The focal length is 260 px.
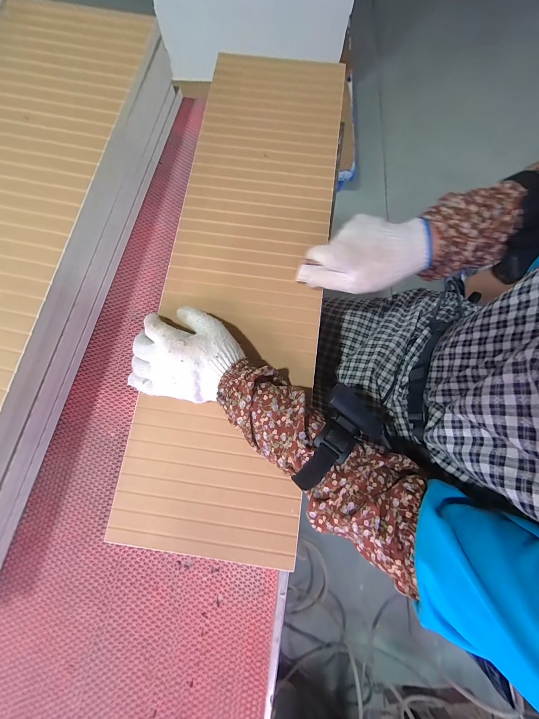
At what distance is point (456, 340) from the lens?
12.14 inches

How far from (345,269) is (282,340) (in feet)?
0.39

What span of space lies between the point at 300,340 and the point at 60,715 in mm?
488

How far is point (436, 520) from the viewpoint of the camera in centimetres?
20.3

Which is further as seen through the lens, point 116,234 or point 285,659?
point 285,659

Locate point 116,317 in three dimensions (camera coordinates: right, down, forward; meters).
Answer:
(-0.275, -0.075, 0.465)

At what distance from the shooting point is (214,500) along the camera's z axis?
31.1 centimetres

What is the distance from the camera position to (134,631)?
0.29 m

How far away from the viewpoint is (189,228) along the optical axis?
0.38 meters

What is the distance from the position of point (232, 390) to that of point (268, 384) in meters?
0.04

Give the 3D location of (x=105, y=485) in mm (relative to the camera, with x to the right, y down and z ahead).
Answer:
(-225, 173, 357)

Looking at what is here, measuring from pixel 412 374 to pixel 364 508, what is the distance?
237 millimetres

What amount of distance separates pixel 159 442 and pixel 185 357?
12.1 centimetres

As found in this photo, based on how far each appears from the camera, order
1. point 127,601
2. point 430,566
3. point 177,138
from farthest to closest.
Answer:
point 177,138
point 127,601
point 430,566

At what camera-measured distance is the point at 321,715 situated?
83.5 cm

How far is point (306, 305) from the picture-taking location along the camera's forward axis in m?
0.36

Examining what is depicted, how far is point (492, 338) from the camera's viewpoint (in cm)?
26.5

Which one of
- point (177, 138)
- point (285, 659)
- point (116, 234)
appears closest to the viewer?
point (116, 234)

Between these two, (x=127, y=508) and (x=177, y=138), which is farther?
(x=177, y=138)

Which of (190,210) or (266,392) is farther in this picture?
(190,210)

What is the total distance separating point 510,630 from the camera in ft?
0.48

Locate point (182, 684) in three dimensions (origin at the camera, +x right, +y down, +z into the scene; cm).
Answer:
(-9.6, 35.6, 28.5)

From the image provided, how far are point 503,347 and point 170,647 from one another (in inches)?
18.81
